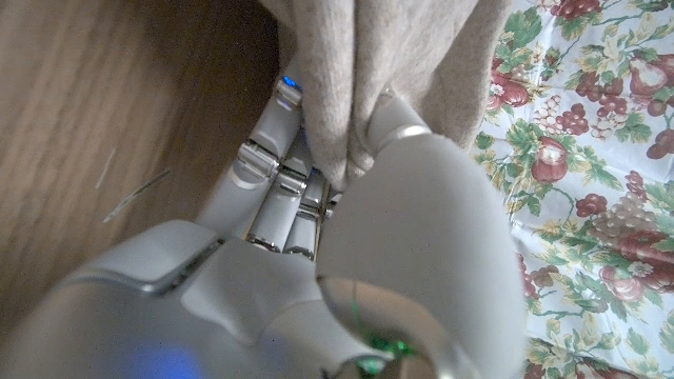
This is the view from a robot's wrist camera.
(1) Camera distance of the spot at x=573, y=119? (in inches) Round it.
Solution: I'd estimate 19 inches.
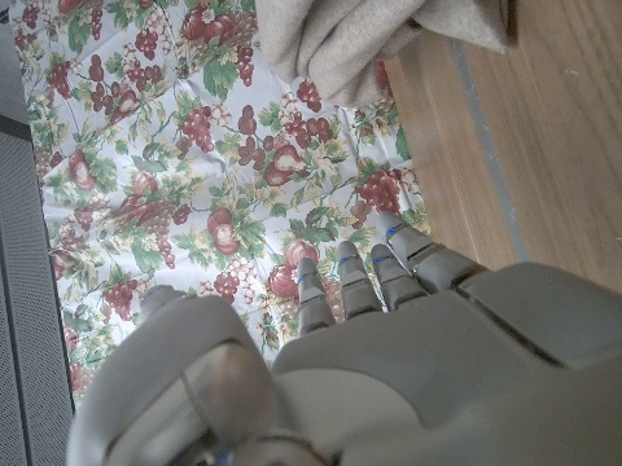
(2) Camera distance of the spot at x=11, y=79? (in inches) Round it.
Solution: I'd estimate 43 inches.
